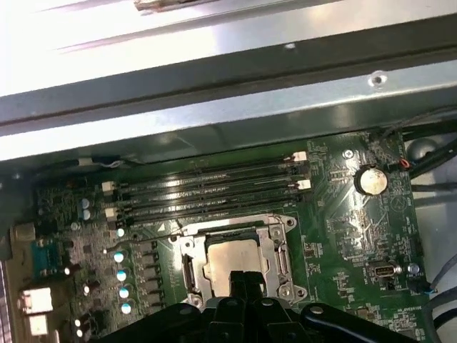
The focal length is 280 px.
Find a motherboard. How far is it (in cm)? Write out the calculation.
Pixel: (315, 214)
Edges: (21, 236), (418, 236)
Size in the image = 418 − 21 = 397 px
Physical size ≈ 30.7 cm
Depth = focal length × physical size / size in the image = 280 × 30.7 / 397 = 21.7 cm
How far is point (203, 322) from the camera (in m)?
0.109
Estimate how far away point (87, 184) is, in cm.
23.8
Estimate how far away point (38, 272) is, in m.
0.229
